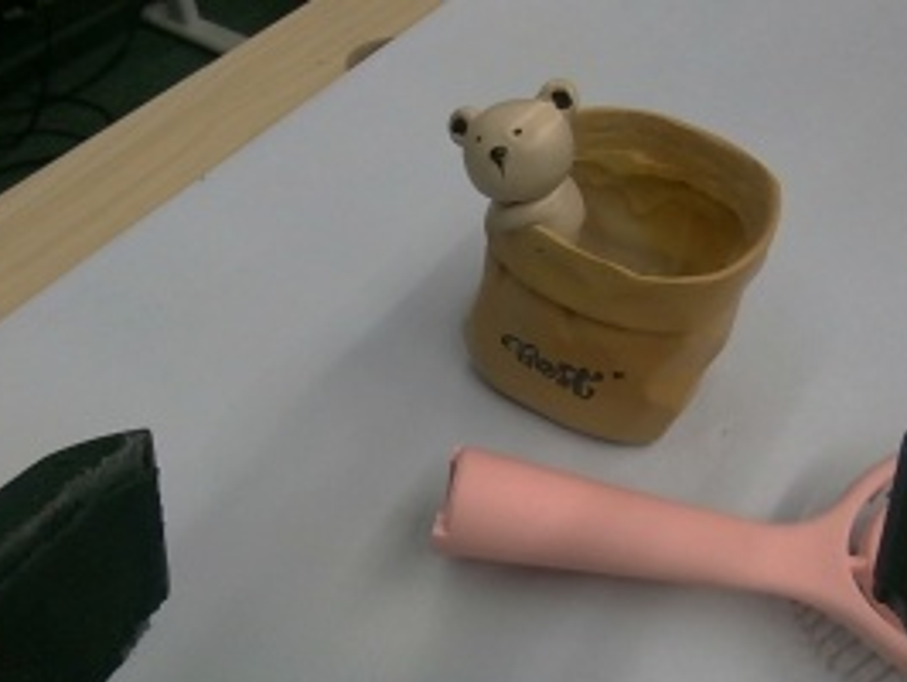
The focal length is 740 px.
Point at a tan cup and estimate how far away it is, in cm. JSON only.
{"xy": [601, 318], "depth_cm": 19.7}
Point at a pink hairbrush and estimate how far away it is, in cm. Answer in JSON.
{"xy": [526, 516], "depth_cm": 19.5}
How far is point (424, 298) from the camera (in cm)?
28.5
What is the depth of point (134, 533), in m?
0.08
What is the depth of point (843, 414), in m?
0.25
